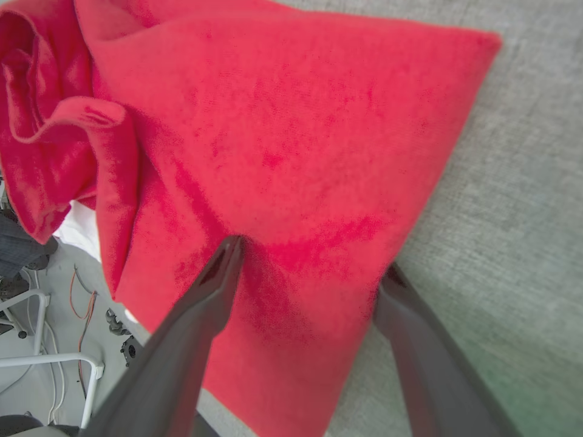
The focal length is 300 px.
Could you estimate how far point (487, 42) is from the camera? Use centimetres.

7.3cm

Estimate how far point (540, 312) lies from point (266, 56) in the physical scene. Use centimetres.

10.8cm

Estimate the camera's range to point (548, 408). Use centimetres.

7.8cm

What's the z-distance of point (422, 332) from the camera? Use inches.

2.8in

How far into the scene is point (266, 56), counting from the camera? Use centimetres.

9.7cm

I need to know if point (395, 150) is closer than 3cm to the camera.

no

